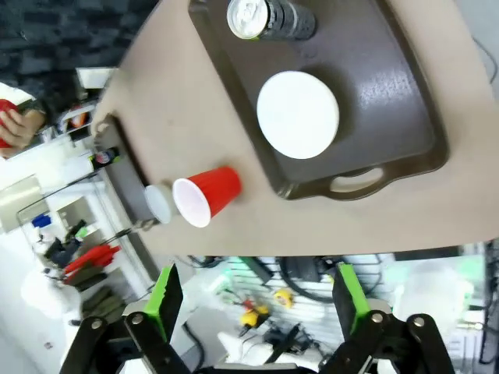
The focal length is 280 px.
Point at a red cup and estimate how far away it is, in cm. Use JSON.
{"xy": [201, 195], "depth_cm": 47.4}
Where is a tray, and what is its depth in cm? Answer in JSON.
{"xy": [359, 54], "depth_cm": 30.5}
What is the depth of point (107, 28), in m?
0.522
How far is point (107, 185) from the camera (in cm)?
115.9
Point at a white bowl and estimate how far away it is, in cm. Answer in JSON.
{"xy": [297, 107], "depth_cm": 33.6}
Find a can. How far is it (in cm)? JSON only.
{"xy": [270, 19], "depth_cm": 24.8}
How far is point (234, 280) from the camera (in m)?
1.026
